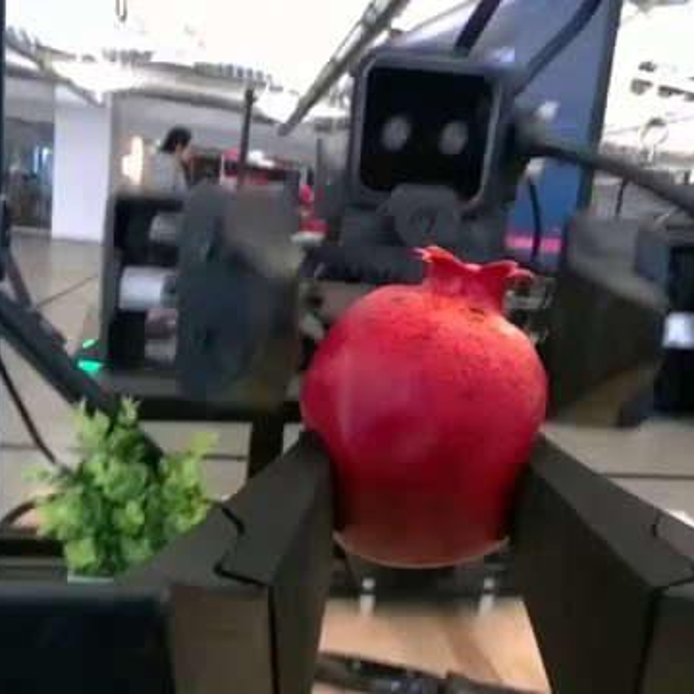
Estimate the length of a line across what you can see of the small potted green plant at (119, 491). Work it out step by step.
Real size: about 10.1 cm
Endpoints: (41, 491), (205, 491)
Apparent size = 205 - 41 = 164 px
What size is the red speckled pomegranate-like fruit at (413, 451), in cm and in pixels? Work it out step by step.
Real size: about 4.8 cm
Endpoints: (391, 566), (451, 257)
Apparent size = sqrt((451 - 391)^2 + (566 - 257)^2) = 315 px
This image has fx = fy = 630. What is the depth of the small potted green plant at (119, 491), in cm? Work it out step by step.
Depth = focal length * real size / apparent size = 630 * 10.1 / 164 = 38.8 cm
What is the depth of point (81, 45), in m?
4.41
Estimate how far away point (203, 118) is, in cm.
439.2
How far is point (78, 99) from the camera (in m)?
4.46
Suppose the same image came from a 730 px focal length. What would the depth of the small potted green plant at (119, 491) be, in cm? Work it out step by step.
Depth = focal length * real size / apparent size = 730 * 10.1 / 164 = 45.0 cm
